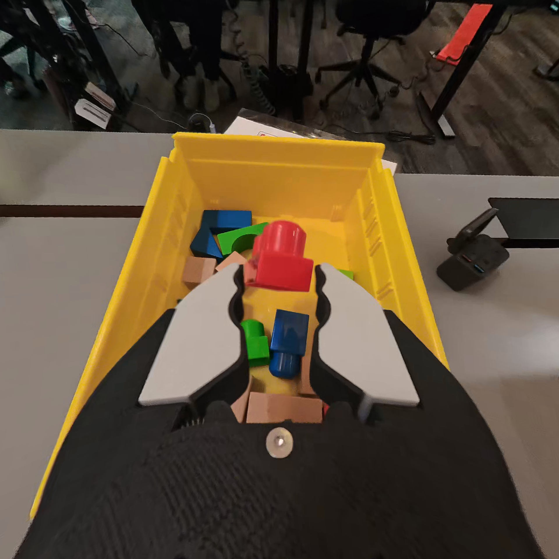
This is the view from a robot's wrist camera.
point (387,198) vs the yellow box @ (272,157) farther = the yellow box @ (272,157)
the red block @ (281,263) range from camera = 12.7 centimeters
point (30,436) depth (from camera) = 19.9 centimeters
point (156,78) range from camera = 181.2 centimeters
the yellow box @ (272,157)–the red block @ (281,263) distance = 16.6 centimeters
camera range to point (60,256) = 27.7 centimeters
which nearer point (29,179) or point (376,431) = point (376,431)
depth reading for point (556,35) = 257.5 centimeters
